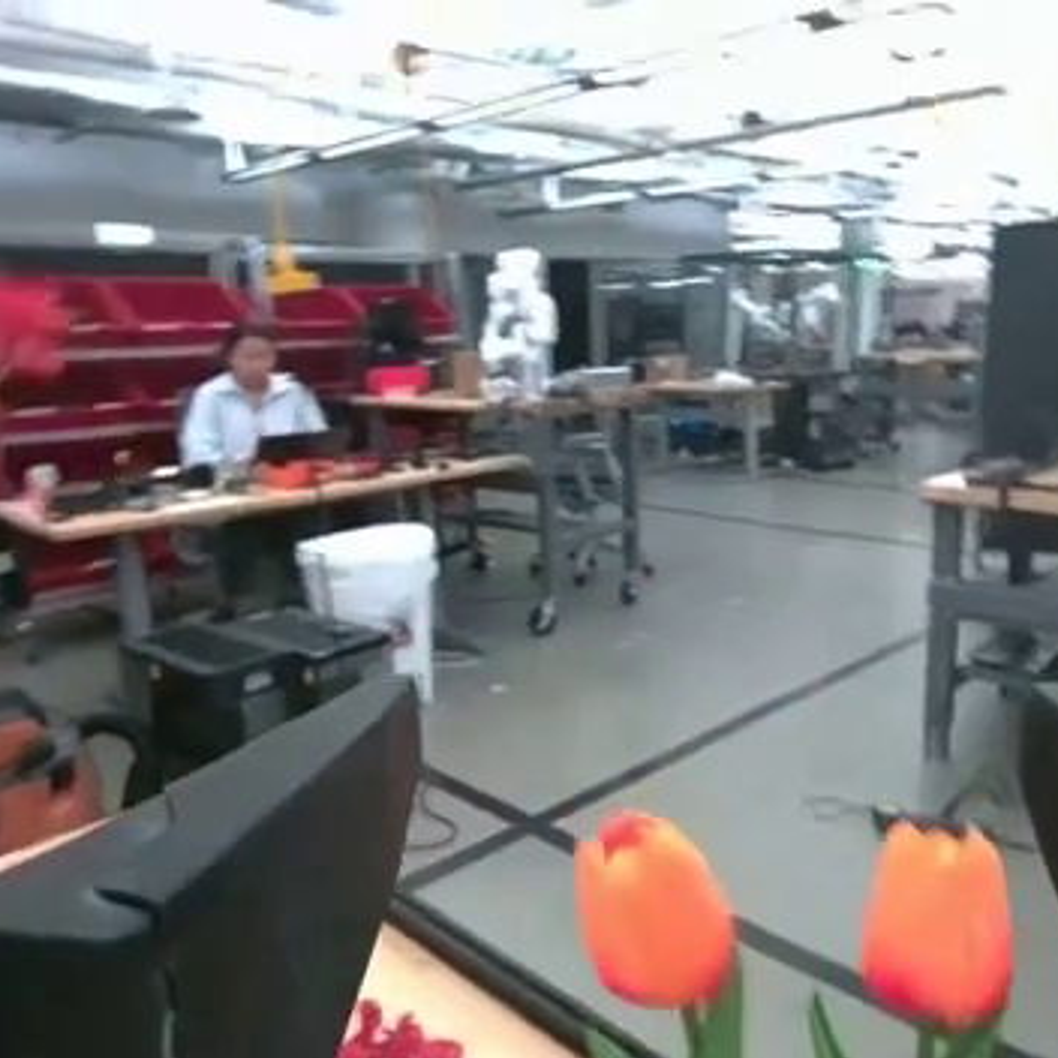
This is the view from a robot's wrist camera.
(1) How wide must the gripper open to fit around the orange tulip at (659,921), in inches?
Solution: 1.4 inches
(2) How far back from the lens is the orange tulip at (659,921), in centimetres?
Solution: 22.1 centimetres
